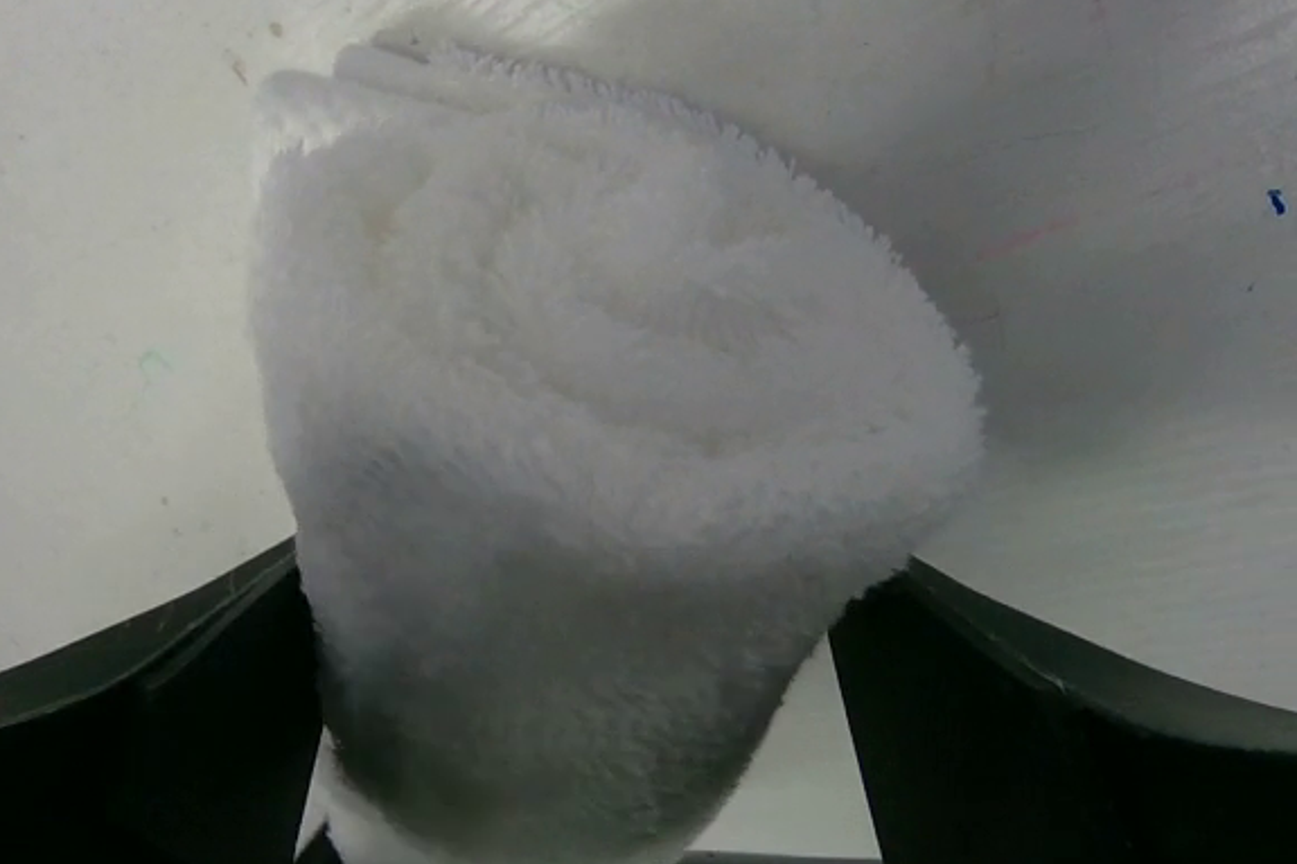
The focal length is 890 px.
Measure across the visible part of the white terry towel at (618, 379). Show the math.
Actual size: about 12.7 cm
Endpoints: (576, 76), (684, 847)
Apparent size = sqrt((684 - 576)^2 + (847 - 76)^2) = 779 px
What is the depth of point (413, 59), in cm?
16.4
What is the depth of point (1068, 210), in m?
0.135
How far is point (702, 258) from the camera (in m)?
0.130
